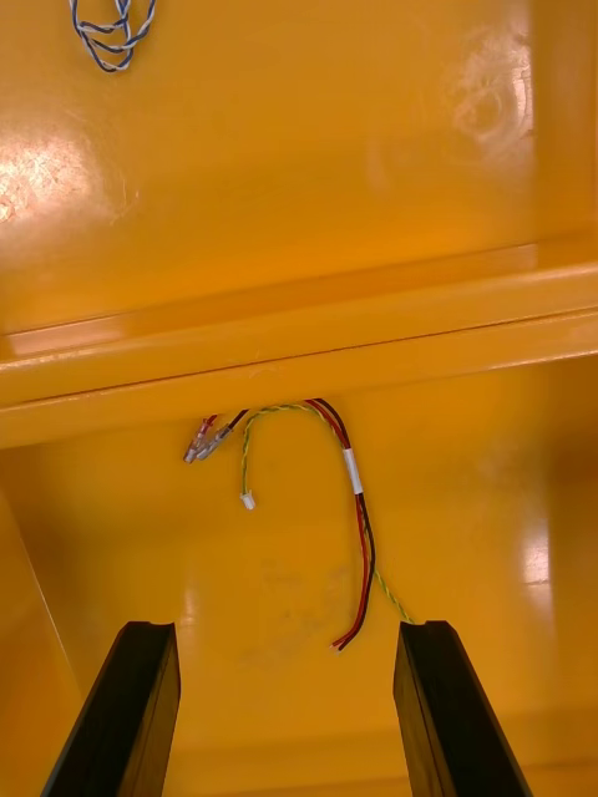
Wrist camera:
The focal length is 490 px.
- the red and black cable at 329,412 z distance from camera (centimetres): 23.3
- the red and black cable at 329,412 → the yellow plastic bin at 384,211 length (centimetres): 9.2
